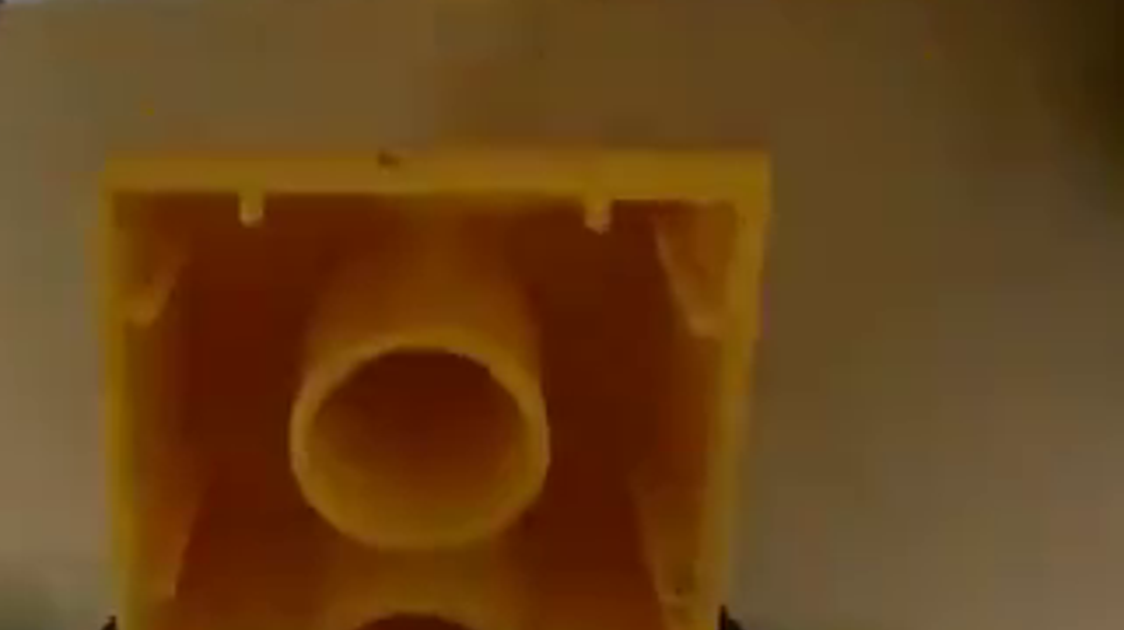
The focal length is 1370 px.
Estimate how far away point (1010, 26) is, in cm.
9.0
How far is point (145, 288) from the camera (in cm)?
7.0
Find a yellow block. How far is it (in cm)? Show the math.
Location: (421, 610)
Opposite edges: (117, 581), (723, 581)
Span in the image = 723 − 117 = 606 px
True span ≈ 3.1 cm
Depth = focal length × true span / span in the image = 1370 × 3.1 / 606 = 7.0 cm
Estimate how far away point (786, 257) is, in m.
0.097
